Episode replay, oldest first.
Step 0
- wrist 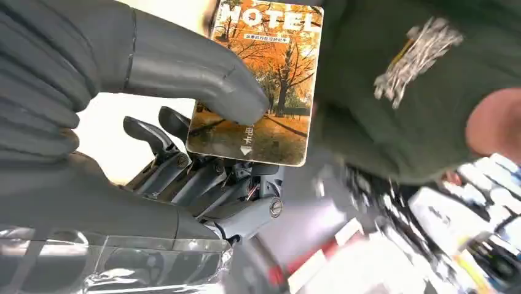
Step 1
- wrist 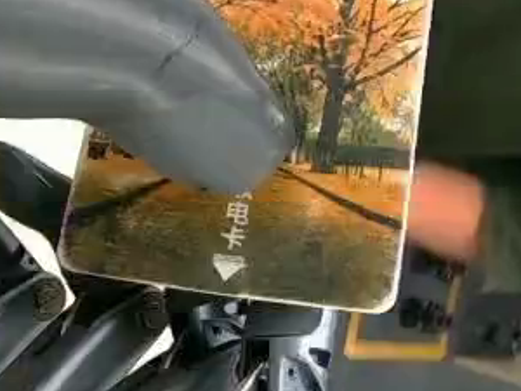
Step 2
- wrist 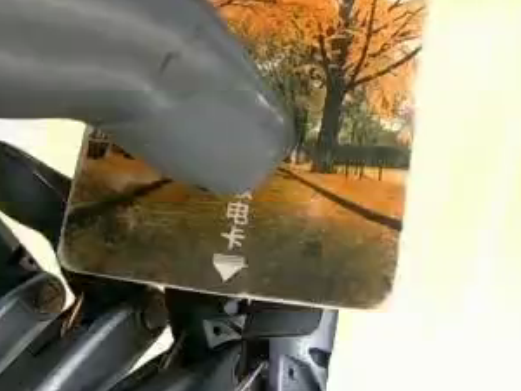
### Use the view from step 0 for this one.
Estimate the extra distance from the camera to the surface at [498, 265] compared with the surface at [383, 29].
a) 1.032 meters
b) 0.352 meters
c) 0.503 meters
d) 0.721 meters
a)

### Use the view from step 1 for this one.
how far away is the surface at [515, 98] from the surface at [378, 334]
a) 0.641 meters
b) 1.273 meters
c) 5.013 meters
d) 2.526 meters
b)

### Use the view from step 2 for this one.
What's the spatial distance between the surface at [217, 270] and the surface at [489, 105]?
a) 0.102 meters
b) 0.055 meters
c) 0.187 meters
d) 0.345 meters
d)

